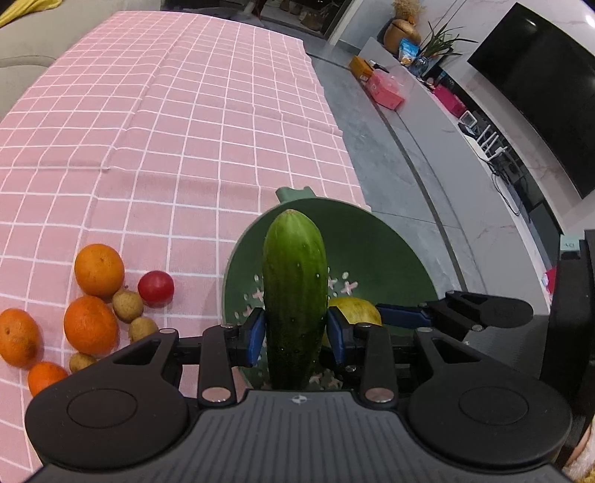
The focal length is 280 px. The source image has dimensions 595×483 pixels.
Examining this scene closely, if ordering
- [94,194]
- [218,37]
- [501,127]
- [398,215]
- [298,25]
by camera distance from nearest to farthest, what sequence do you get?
[94,194] < [218,37] < [398,215] < [501,127] < [298,25]

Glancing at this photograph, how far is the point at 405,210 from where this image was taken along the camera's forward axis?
1.156 m

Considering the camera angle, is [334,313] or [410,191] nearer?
[334,313]

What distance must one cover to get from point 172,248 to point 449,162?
1.596m

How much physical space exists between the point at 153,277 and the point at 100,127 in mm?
233

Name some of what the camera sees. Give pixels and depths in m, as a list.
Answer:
- dark green cucumber (295, 282): 0.119 m
- green colander bowl (379, 245): 0.261 m
- pink checked tablecloth (186, 111): 0.333 m
- red fruit (156, 289): 0.193 m
- apple (357, 310): 0.212 m

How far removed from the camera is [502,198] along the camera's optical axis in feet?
3.552

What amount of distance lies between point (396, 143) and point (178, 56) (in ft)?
4.454

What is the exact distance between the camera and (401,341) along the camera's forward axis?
3.68 inches

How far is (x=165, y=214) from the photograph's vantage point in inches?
9.85

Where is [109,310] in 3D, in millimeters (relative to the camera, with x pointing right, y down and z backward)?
(-141, 46, -169)

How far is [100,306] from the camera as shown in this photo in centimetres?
16.0

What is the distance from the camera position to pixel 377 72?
1683mm

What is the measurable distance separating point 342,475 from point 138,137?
36.1cm

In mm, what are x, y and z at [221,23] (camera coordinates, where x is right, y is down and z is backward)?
(-220, -639, -573)

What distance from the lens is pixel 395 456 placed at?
0.131 feet

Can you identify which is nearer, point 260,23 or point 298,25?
point 260,23

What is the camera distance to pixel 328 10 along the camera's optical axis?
2.303 meters
